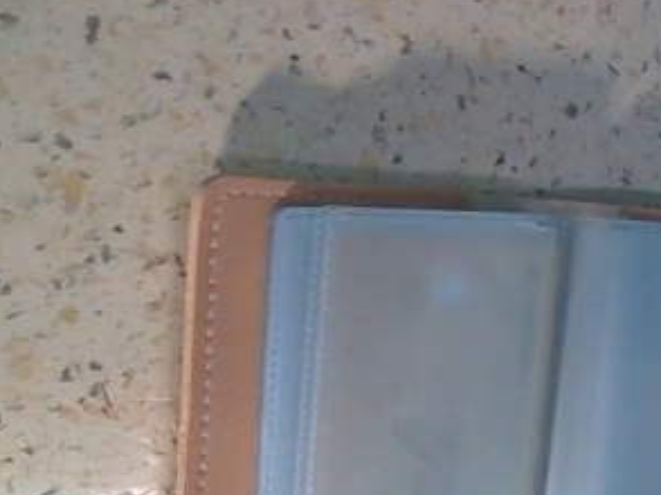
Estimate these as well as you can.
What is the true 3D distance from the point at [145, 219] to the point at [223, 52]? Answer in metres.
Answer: about 0.03 m
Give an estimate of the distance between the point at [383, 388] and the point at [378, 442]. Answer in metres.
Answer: about 0.01 m
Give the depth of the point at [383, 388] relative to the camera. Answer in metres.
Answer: about 0.16 m
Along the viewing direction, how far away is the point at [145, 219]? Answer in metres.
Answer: about 0.15 m
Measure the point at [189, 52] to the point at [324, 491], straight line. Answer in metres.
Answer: about 0.08 m
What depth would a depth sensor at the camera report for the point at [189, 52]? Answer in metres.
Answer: about 0.15 m
